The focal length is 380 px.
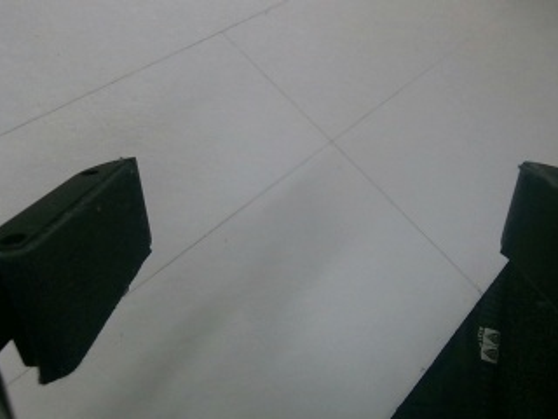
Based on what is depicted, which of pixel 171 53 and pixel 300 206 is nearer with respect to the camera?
pixel 300 206

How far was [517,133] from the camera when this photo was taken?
0.740 feet

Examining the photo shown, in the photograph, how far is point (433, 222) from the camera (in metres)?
0.191

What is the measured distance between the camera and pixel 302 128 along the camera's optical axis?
0.660 feet

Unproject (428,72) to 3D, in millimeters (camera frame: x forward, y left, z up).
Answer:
(234, -94, 87)

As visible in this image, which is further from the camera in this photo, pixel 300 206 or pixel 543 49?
pixel 543 49

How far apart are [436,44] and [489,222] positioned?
0.128m

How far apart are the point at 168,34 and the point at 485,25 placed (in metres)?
0.219

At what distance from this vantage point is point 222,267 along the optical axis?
0.165 meters

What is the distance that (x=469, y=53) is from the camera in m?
0.248

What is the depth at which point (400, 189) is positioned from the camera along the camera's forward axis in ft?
0.642

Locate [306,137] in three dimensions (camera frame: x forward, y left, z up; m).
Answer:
(0.199, -0.014, 0.038)

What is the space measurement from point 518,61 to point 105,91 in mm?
265

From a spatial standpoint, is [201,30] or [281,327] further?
[201,30]

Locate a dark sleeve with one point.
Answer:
(541, 367)

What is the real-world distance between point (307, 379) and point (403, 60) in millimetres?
195

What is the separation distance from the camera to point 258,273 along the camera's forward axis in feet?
0.546

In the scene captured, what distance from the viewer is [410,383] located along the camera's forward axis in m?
0.157
